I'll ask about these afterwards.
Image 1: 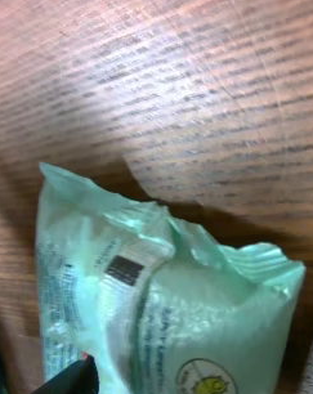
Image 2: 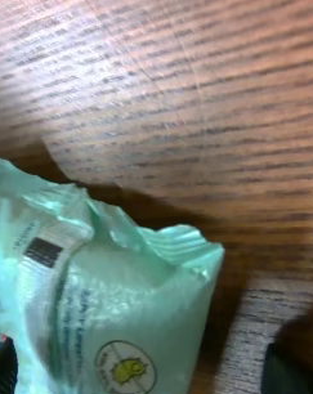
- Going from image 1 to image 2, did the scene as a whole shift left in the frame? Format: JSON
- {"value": "yes"}
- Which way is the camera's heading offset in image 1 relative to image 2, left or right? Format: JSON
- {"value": "left"}
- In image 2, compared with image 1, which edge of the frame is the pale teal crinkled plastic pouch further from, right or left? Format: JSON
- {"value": "right"}
